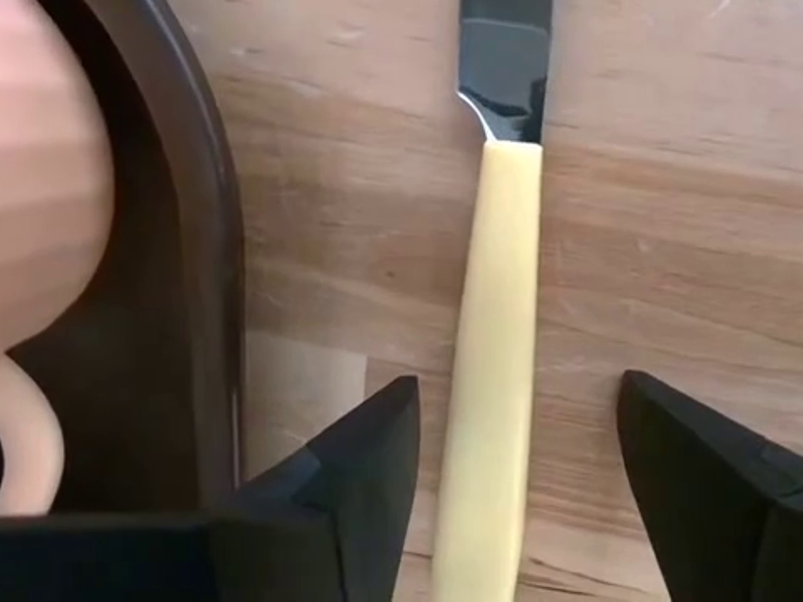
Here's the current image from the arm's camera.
wrist-cam fingertip alignment to the steel blade at [506, 67]: Left: 5 millimeters and up: 61 millimeters
